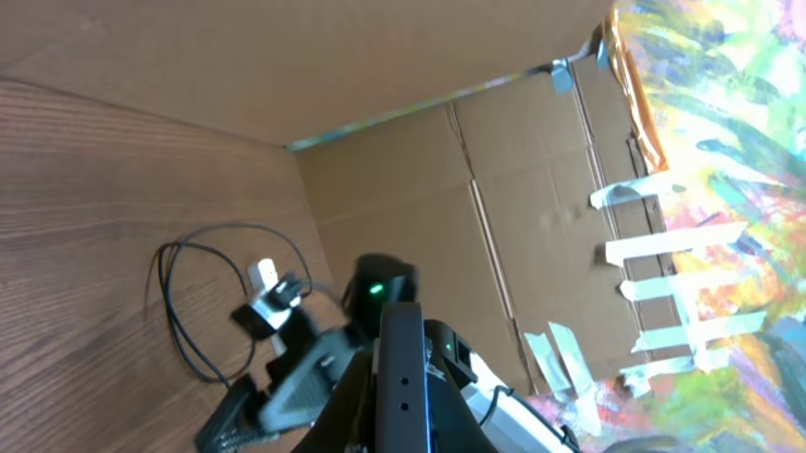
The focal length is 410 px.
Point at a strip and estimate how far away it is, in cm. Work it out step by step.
Location: (689, 238)
Opposite edges: (606, 255), (745, 228)
Span in the image = √((745 − 606)² + (255 − 228)²) = 142 px
Real span ≈ 33.1 cm
Distance from the camera = focal length × real span / span in the image = 410 × 33.1 / 142 = 95.6 cm
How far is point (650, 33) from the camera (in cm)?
97.1
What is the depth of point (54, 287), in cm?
39.0
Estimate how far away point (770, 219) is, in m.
0.978
